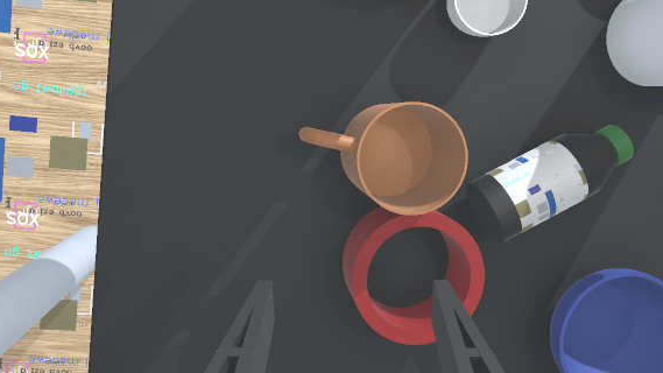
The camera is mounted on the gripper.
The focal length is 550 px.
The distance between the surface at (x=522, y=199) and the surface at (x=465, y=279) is 2.8 in.
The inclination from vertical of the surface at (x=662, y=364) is 10 deg.
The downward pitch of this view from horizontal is 80 deg.
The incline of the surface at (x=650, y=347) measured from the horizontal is 57 deg.
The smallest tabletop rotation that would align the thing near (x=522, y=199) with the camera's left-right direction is 26 deg.
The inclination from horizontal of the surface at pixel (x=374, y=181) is 0 deg.
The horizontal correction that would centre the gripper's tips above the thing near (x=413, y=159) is 3.0 in.
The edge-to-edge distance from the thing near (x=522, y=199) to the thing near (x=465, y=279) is 0.8 in.
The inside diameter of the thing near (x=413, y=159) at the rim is 2.8 in.
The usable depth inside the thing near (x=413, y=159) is 2.8 in.
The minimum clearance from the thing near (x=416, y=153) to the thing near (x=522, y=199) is 1.1 in.
